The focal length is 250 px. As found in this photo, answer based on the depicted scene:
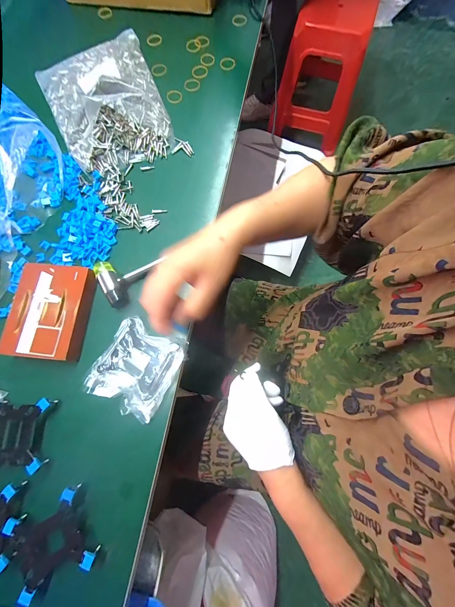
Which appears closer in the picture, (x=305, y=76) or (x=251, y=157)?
(x=251, y=157)

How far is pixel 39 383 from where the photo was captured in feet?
1.190

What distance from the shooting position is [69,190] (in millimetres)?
438

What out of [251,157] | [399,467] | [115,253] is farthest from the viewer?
[251,157]

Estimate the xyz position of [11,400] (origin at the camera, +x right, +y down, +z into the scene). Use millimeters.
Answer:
(-310, 138, 353)

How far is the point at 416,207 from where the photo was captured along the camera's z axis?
0.223 meters

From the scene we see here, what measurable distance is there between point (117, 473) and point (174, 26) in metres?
0.929

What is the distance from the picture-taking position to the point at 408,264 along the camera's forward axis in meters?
0.205

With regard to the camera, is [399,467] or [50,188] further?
[50,188]

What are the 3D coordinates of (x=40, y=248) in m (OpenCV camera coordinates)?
(-0.315, -0.093, 0.415)

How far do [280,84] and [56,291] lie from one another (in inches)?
54.91

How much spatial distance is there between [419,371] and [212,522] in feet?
2.904

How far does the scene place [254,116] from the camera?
145.9cm

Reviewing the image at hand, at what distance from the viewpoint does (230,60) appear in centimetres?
50.7

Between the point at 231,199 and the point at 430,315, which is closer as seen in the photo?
the point at 430,315

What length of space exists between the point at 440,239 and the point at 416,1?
9.006 feet

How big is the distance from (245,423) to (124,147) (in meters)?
0.514

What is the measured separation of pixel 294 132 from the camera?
132.8cm

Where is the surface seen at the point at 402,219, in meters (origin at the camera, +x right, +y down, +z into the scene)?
(0.168, -0.081, 0.237)

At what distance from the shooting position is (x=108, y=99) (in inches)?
15.97

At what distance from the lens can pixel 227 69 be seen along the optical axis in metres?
0.518

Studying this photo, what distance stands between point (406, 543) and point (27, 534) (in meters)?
0.410

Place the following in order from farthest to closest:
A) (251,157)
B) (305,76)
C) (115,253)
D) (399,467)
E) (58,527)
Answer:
(305,76)
(251,157)
(115,253)
(58,527)
(399,467)
